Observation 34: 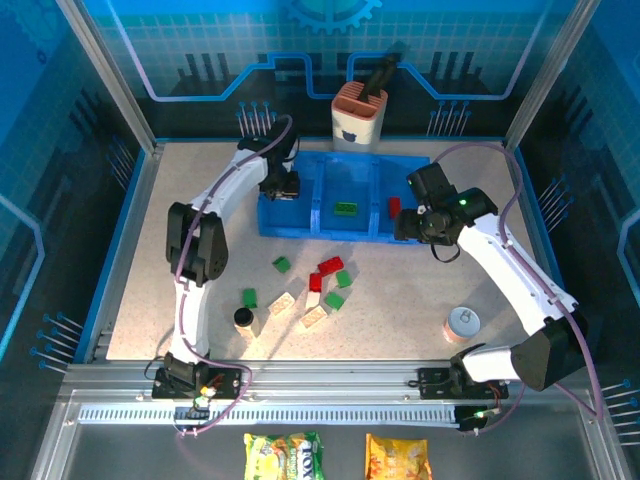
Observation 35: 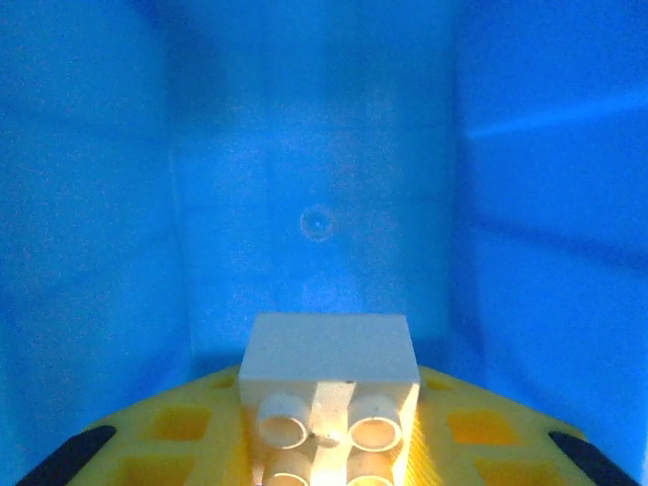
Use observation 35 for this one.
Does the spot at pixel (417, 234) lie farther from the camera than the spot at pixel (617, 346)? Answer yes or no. yes
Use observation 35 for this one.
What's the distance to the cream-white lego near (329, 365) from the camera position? 0.073 m
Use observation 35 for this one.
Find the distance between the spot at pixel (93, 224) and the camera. 0.121 m
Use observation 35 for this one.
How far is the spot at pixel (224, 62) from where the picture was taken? 0.167 m
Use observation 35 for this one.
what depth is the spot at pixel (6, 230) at 0.091 m
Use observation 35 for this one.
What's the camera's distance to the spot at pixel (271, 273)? 0.185 m
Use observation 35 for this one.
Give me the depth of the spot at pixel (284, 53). 0.168 m
